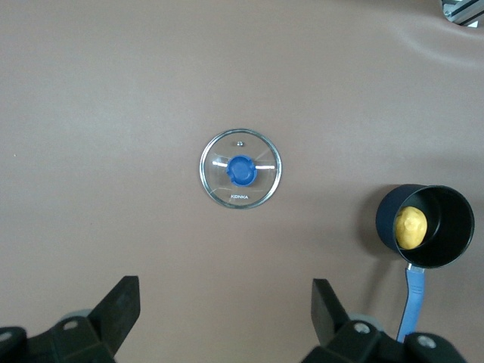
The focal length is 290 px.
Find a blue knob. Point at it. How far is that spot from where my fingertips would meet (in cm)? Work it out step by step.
Where the fingertips would meet: at (225, 295), depth: about 16.4 cm
Blue knob: at (240, 168), depth: about 57.1 cm
Ahead = object depth - fingertip depth = 57.1 - 16.4 = 40.7 cm
Right of the fingertips: about 0.4 cm
Down from the fingertips: about -9.4 cm
Straight-line distance = sqrt(ahead^2 + right^2 + down^2) = sqrt(40.7^2 + 0.4^2 + (-9.4)^2) = 41.8 cm
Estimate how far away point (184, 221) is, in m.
0.63
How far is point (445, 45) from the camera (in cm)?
62.7
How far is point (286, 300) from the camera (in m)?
0.67
